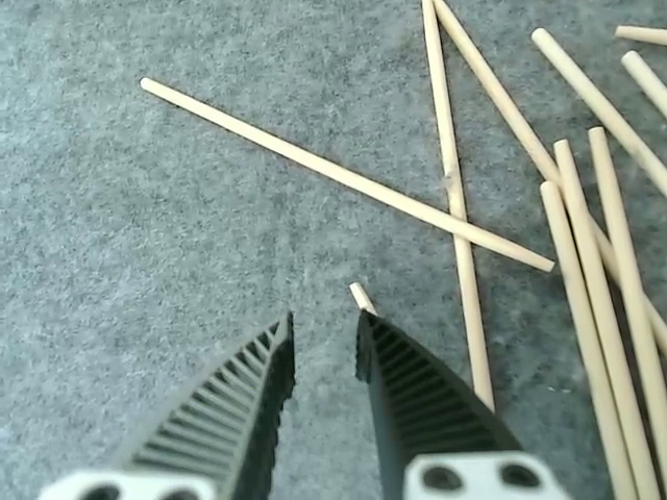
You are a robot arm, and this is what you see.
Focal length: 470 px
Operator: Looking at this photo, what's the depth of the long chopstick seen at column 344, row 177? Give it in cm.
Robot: 19 cm
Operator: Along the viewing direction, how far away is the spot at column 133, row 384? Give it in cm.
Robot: 19 cm
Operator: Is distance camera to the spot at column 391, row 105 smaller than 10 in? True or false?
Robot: True
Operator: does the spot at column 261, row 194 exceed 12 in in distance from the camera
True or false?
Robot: False
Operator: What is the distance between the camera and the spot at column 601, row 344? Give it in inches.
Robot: 6 in
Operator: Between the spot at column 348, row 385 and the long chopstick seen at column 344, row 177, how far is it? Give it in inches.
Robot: 3 in
